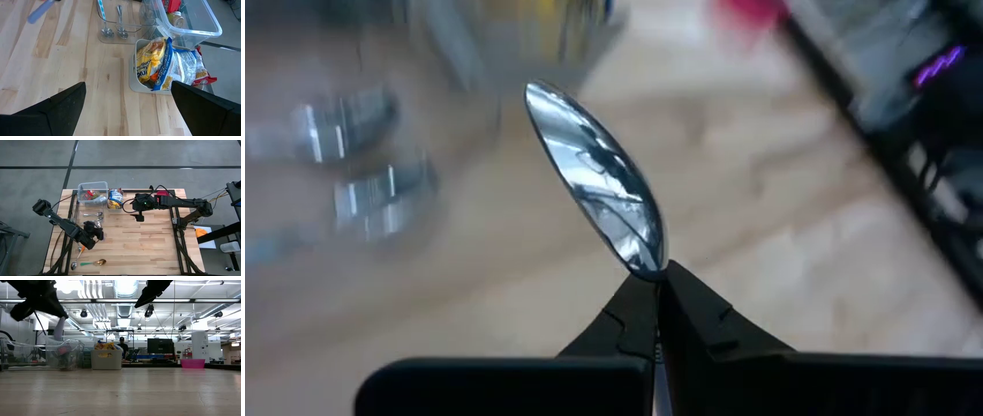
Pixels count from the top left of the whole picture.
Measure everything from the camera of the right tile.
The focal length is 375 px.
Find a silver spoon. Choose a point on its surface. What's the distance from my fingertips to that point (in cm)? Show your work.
Where the fingertips would meet: pixel (651, 277), depth ≈ 11.0 cm
Silver spoon: pixel (595, 190), depth ≈ 9.9 cm
Ahead = object depth − fingertip depth = 9.9 − 11.0 = -1.1 cm
Right of the fingertips ≈ -1.6 cm
Down from the fingertips ≈ -2.5 cm
Straight-line distance = √(ahead² + right² + down²) = √((-1.1)² + (-1.6)² + (-2.5)²) = 3.2 cm
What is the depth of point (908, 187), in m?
0.54
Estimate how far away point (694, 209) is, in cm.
34.0
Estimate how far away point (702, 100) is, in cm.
41.9
